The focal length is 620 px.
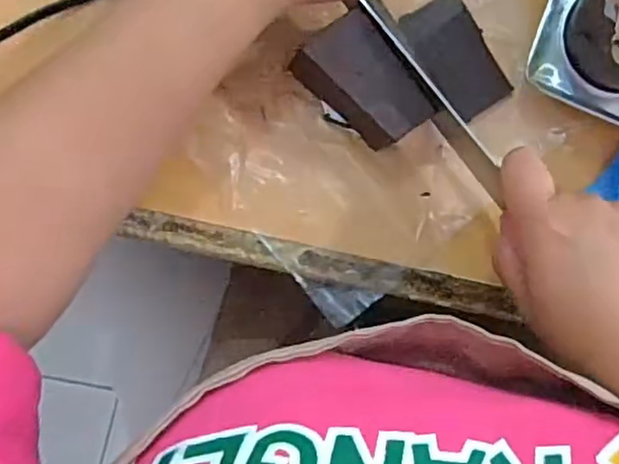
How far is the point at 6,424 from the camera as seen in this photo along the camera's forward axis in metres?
0.26

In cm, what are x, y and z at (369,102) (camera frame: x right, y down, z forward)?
(3.2, -6.6, 30.6)

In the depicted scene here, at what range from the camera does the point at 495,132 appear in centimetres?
34.1

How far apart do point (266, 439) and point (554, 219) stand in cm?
14.7

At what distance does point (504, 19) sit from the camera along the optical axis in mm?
338

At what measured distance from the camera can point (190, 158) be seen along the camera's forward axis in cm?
34.8

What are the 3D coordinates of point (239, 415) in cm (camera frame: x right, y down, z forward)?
(-2.2, 6.3, 23.4)

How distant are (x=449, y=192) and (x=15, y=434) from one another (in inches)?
8.96

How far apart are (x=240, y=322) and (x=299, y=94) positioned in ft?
0.72

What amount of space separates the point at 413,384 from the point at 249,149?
16.3 cm

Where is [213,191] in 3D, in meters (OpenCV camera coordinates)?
(-0.049, -0.024, 0.349)

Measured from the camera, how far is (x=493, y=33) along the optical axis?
1.108ft

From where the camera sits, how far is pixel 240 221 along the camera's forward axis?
350mm

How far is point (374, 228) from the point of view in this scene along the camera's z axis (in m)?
0.35

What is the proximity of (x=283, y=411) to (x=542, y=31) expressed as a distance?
0.23 m

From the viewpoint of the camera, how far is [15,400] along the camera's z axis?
0.27 meters

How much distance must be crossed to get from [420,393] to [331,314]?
0.362 ft

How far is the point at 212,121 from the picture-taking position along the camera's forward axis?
1.137ft
